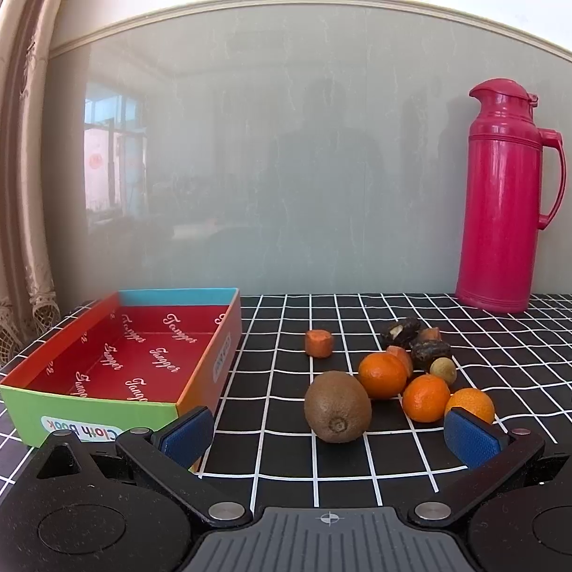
Prompt: Which of the kiwi located at (x=336, y=402) and the box is at the greater distance from the camera? Answer in a sentence.
Response: The box lies farther out.

Prompt: Quick one: is the kiwi located at (x=336, y=402) under 90 mm wide? Answer yes or no.
Response: yes

Prompt: Please determine how far apart the kiwi located at (x=336, y=402) and the box located at (x=143, y=357) are. Measure in millimeters. Tell me briefly.
Response: Roughly 243 mm.

